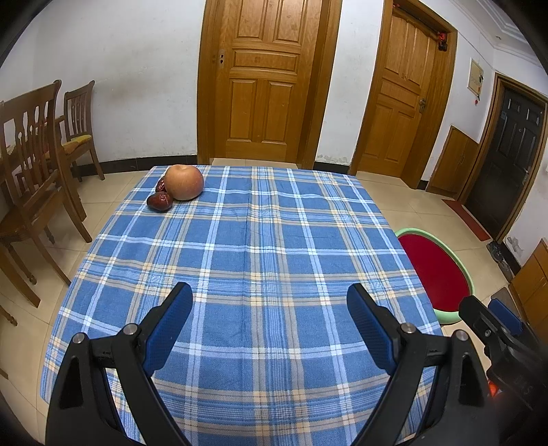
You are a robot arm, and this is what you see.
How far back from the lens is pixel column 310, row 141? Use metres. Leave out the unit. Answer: 1.586
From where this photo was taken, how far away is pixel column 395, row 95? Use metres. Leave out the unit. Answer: 1.475
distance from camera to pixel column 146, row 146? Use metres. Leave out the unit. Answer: 1.429
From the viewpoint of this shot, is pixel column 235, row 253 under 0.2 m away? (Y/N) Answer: N.
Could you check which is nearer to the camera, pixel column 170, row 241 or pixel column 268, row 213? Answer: pixel column 170, row 241
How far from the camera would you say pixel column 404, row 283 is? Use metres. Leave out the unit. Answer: 0.269
